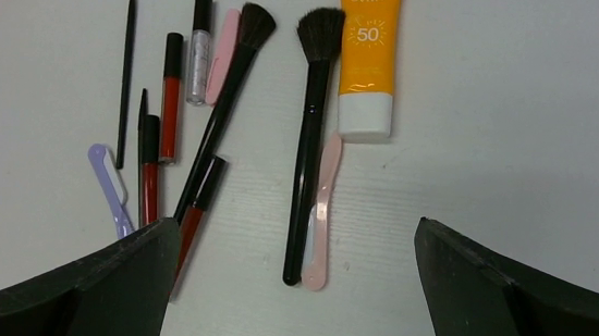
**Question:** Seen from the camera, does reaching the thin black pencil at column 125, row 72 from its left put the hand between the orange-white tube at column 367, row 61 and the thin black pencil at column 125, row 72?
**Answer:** No.

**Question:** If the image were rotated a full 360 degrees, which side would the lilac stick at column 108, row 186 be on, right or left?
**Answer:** Left.

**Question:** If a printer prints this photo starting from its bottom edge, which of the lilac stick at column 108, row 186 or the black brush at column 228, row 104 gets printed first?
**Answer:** The lilac stick.

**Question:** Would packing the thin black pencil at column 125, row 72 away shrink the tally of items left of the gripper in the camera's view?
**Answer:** Yes.

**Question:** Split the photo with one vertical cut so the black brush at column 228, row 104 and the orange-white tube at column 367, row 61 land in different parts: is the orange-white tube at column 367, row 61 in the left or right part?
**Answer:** Right.

